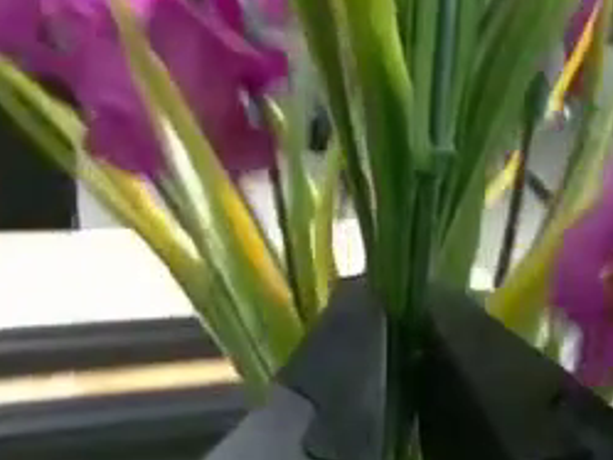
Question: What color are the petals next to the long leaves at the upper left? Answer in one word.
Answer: Purple

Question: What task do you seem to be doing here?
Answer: I seem to be gripping or handling a bunch of flowers by the stems.

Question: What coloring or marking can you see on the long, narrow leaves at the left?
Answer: They are green with yellowish streaks and edges.

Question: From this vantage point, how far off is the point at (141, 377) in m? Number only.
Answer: 0.399

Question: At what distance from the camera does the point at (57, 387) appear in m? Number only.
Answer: 0.384

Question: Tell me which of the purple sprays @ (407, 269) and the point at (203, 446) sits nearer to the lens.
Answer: purple sprays @ (407, 269)

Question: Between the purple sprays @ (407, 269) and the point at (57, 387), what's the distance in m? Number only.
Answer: 0.317

